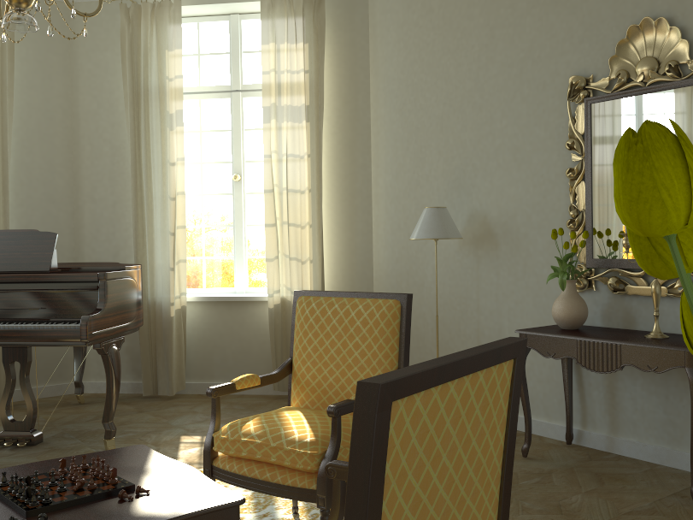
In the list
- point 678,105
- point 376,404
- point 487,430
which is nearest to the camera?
point 376,404

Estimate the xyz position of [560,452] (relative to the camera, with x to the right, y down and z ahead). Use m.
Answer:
(1.32, 1.18, 4.67)

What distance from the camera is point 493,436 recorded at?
5.69 feet

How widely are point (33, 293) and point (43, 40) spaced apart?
289 cm

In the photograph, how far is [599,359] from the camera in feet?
13.4

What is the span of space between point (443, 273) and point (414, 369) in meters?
4.42

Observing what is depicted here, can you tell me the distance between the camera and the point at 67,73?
22.2 feet

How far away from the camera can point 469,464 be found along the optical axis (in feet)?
5.39

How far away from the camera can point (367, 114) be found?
6427mm

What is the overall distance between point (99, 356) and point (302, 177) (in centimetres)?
246

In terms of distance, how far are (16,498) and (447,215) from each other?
3.51 meters

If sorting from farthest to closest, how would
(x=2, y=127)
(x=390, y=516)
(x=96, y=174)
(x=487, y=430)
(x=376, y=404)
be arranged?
(x=96, y=174), (x=2, y=127), (x=487, y=430), (x=390, y=516), (x=376, y=404)

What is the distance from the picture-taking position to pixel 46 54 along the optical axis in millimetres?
6659

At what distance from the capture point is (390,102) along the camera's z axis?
622cm

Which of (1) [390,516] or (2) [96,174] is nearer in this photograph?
(1) [390,516]

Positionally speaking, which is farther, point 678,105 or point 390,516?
point 678,105

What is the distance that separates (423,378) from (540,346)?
125 inches

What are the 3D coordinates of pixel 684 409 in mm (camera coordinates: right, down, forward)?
(1909, 841, 4263)

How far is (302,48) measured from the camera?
6318 millimetres

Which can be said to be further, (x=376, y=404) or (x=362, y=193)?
(x=362, y=193)

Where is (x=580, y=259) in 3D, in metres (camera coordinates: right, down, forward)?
(1.47, 0.00, 4.74)

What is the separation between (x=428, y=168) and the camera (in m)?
5.87

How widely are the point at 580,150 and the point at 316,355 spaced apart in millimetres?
2268
